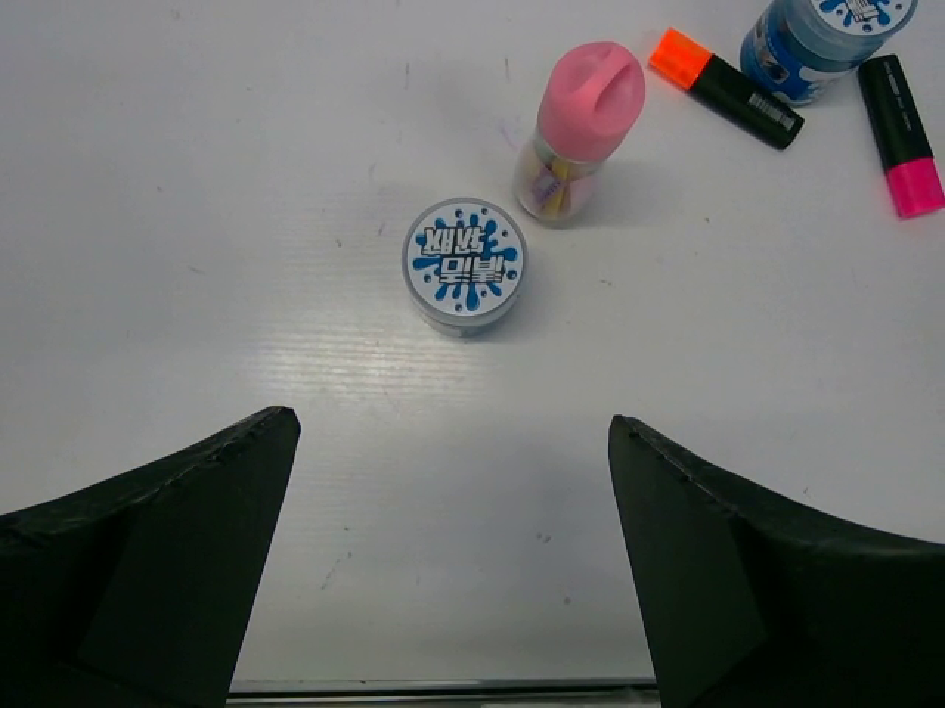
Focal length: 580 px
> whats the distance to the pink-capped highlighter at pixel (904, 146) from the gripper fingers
376 millimeters.
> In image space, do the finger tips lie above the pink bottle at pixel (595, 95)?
No.
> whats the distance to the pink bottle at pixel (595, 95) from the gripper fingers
159 millimeters.
